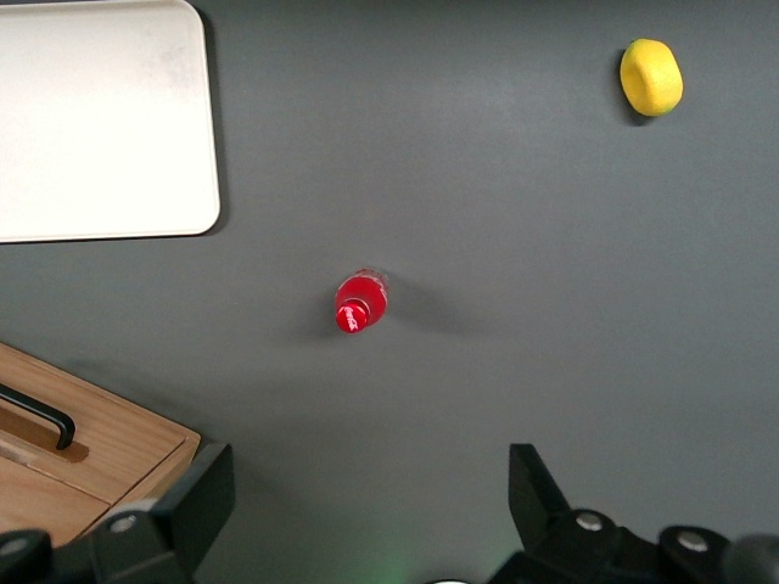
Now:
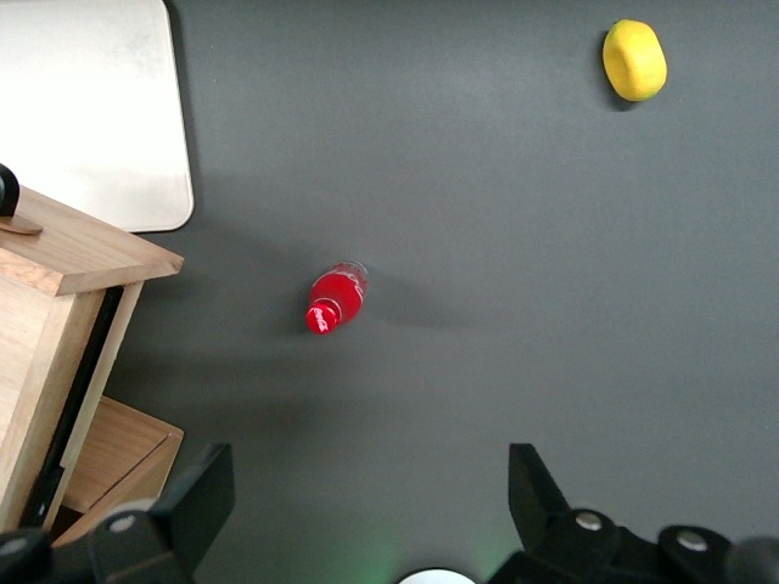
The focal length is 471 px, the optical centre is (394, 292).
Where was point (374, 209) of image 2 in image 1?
[396, 217]
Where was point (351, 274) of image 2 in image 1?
[375, 278]
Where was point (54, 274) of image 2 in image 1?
moved
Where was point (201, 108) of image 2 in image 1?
[231, 117]
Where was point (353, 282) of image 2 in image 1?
[378, 285]
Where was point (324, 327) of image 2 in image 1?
[354, 326]
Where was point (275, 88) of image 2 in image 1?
[303, 98]
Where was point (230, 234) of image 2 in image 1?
[255, 239]
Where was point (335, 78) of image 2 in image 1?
[361, 90]
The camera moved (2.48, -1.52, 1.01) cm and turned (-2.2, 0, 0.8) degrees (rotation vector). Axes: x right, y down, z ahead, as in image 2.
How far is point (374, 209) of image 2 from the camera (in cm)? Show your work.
Same point in image 1: (396, 217)
Lens distortion: small
Corrected for the turn = (396, 217) rotated by (2.2, 0, -0.8) degrees = (395, 198)
Shift in x = 395 - 374 = 21 px
Pixels from centre = 395 - 394 = 1 px
Depth = (focal length * move right - pixels from centre * move ahead) / shift = (471 * 2.48 - 1 * 1.01) / 21 = (1168.08 - 1.01) / 21 = 1167.07 / 21 = 55.6 cm
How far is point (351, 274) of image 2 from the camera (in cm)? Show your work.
Same point in image 1: (375, 278)
Lens distortion: small
Corrected for the turn = (375, 278) rotated by (2.2, 0, -0.8) degrees = (375, 260)
Shift in x = 375 - 351 = 24 px
Pixels from centre = 375 - 394 = -19 px
Depth = (focal length * move right - pixels from centre * move ahead) / shift = (471 * 2.48 - (-19) * 1.01) / 24 = (1168.08 - (-19.19)) / 24 = 1187.27 / 24 = 49.5 cm
